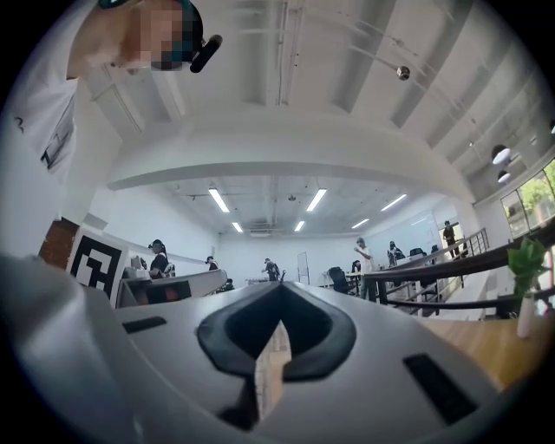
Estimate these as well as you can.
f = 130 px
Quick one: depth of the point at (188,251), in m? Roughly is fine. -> It's roughly 3.8 m from the lens.
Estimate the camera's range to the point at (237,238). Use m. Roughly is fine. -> That's 5.8 m.
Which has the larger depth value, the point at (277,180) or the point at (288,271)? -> The point at (288,271) lies farther out.
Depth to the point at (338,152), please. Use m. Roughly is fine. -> Its depth is about 1.4 m.
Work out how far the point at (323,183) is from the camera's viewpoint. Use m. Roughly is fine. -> Estimated at 3.8 m.
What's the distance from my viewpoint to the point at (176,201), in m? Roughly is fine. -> Close to 3.2 m.
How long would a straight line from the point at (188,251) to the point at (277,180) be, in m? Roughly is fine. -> About 3.7 m.
